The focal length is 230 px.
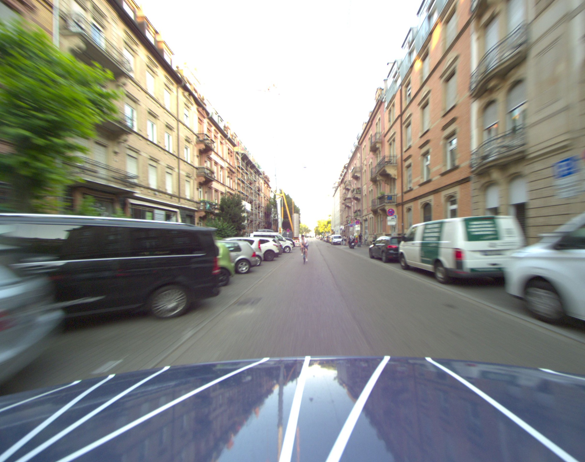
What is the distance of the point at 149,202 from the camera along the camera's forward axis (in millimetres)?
18584

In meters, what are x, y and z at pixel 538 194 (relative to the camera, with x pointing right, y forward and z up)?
(8.30, 7.36, 1.23)

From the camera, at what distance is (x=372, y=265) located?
12388 millimetres

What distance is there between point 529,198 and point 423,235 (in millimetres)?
4035

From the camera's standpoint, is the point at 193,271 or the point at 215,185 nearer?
the point at 193,271

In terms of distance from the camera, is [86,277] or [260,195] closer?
[86,277]

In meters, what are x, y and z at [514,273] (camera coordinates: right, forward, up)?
(4.08, 3.99, -0.78)

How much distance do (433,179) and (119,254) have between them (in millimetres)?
16070

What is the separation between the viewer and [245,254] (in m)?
10.2

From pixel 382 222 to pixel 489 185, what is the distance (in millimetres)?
15302

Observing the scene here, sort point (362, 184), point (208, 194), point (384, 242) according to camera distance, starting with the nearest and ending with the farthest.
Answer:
1. point (384, 242)
2. point (208, 194)
3. point (362, 184)

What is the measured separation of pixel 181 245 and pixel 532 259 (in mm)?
6310

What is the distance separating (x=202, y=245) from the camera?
16.2 feet

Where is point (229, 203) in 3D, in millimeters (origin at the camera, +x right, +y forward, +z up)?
(-6891, 26918, 2966)

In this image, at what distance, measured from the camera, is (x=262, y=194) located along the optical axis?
192 feet

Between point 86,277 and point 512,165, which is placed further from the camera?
point 512,165

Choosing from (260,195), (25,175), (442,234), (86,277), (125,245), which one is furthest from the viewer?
(260,195)

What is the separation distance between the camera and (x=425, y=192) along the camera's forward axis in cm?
1537

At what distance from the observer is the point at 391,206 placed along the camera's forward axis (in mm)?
20408

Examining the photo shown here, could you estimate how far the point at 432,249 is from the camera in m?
6.93

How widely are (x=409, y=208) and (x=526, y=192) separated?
10.1 meters

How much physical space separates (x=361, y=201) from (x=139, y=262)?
3556 centimetres

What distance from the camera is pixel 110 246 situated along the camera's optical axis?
13.6 ft
